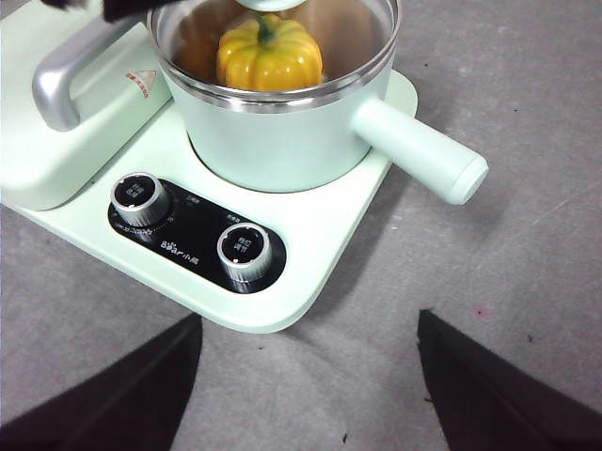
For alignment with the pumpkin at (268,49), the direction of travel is left.
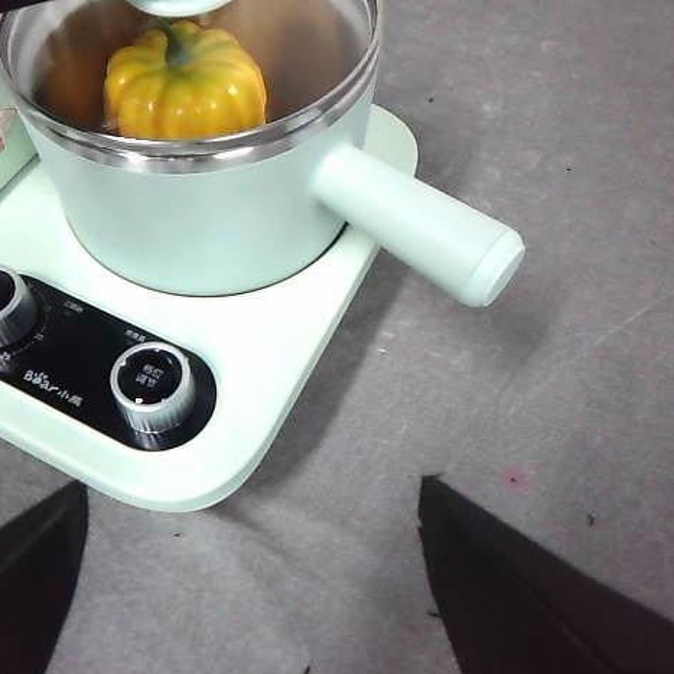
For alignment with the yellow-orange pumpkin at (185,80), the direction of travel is left.
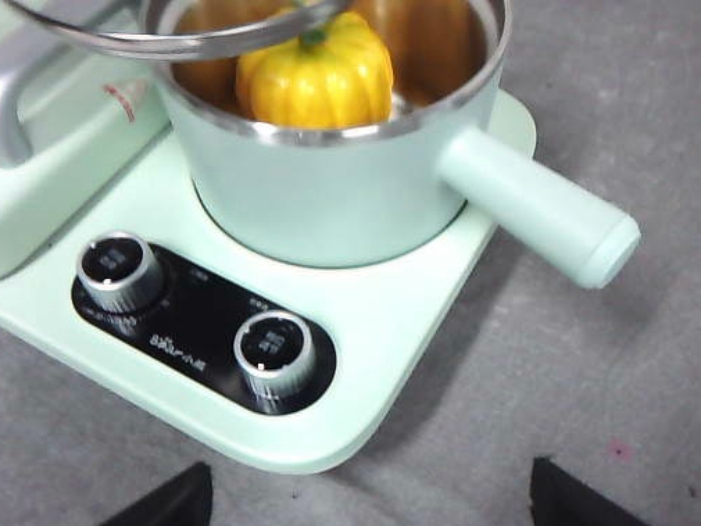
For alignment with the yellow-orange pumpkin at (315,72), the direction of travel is left.
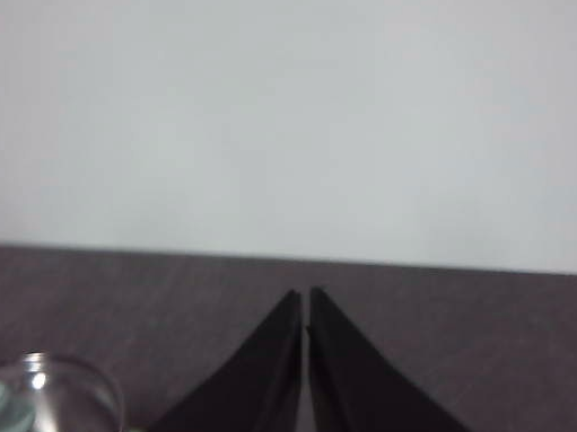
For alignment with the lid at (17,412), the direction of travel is left.
